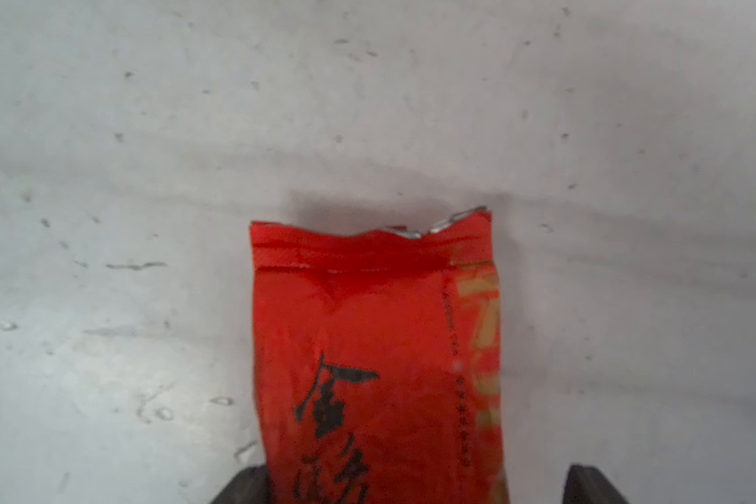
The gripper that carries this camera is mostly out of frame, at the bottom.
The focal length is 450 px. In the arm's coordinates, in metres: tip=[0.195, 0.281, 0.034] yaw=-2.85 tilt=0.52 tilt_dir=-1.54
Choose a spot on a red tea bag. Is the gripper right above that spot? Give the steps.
Red tea bag: pixel (372, 363)
Going straight down, the gripper lands at: (421, 492)
Offset right in the image ≈ -0.011 m
Offset up in the image ≈ 0.027 m
Image right, in the arm's axes = (cos(yaw), sin(yaw)) = (cos(-2.85), sin(-2.85)) = (-0.958, -0.287)
Image up, in the arm's axes = (-sin(yaw), cos(yaw)) = (0.287, -0.958)
Move = offset right × image right + offset up × image up = -0.011 × (-0.958, -0.287) + 0.027 × (0.287, -0.958) = (0.018, -0.023) m
New position = tip + move = (0.195, 0.281) + (0.018, -0.023) = (0.213, 0.258) m
Length of the move = √(0.018² + (-0.023)²) = 0.029 m
Lined up (within 0.02 m)? 0.029 ≥ 0.02, so no
